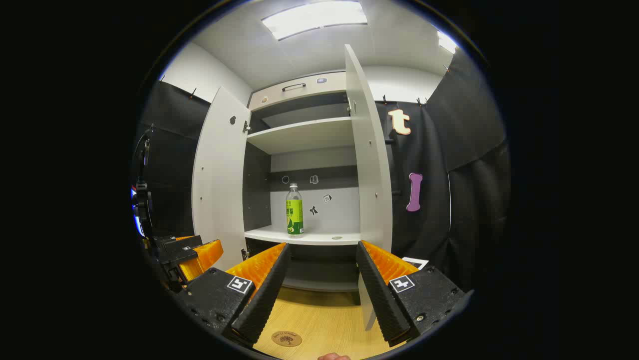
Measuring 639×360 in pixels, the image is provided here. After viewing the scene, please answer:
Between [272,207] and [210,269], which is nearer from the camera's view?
[210,269]

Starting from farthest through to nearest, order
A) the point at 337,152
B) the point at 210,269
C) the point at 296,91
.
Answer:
the point at 337,152
the point at 296,91
the point at 210,269

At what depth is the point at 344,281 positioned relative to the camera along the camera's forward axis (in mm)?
456

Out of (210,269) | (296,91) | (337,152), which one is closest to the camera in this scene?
(210,269)

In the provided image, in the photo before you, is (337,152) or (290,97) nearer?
(290,97)

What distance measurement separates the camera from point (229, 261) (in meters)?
0.41

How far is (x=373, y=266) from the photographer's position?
3.88 inches

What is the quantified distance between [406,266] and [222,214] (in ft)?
1.75

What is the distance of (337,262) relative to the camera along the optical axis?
640 mm

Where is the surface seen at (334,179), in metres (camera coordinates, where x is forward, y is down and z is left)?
(0.736, -0.068, -0.070)

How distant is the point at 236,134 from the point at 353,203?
634 mm

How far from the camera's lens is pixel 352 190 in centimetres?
71.6

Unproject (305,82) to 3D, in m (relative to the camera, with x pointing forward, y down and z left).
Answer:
(0.492, -0.557, 0.066)

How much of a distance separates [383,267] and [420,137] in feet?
4.02

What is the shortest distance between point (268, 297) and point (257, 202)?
0.66 metres

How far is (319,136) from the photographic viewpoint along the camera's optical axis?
22.84 inches

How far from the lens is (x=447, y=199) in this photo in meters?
0.84

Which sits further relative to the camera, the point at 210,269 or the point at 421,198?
the point at 421,198

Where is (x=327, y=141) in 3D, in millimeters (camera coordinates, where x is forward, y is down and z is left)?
(647, -256, -33)

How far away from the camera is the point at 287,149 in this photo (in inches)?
29.02

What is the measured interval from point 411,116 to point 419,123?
0.328 feet

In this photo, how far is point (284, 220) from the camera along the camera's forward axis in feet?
2.57

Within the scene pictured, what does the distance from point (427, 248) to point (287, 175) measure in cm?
122.7
